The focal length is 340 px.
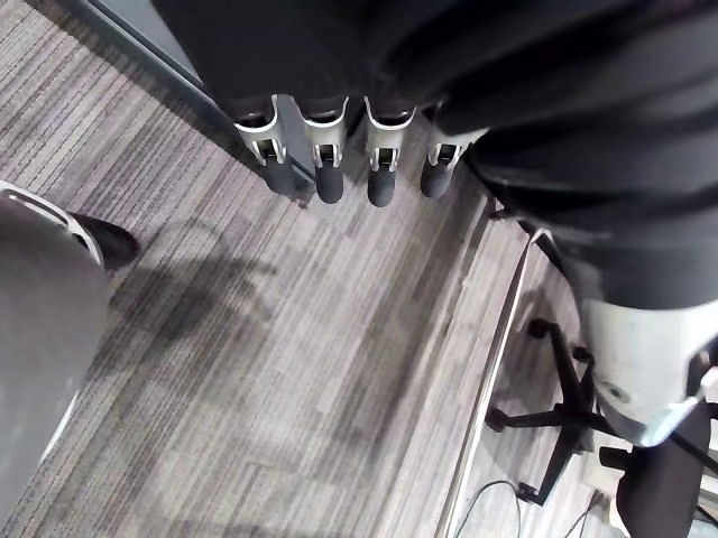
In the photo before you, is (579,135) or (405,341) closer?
(579,135)

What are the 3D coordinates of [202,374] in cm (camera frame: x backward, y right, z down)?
(-57.1, -28.0, 15.9)

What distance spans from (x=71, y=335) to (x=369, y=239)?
63.5 cm

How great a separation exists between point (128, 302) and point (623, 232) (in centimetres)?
61.8

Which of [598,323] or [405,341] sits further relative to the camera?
[405,341]

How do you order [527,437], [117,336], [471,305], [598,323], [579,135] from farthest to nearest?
[527,437]
[471,305]
[117,336]
[598,323]
[579,135]

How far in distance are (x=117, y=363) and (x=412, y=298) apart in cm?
57.8

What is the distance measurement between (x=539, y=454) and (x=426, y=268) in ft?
2.497

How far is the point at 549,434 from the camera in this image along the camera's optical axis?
112.5cm

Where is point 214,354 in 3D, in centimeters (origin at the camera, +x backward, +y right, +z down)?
(-58.3, -26.5, 12.8)

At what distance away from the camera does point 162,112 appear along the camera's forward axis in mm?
542

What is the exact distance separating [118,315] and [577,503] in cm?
153.8

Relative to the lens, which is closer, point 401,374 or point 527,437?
point 401,374

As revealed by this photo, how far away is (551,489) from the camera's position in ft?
3.341

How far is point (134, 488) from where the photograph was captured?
516 millimetres

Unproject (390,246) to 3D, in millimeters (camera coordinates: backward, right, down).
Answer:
(-786, 51, -79)

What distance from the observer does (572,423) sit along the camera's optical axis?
38.35 inches

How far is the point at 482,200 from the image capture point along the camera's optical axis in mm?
951

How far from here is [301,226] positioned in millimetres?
668

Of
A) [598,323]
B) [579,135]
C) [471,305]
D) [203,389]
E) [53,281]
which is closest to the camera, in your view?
[579,135]

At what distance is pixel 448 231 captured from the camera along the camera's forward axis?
881mm

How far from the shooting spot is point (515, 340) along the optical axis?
1034mm

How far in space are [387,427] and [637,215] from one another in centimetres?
79.4
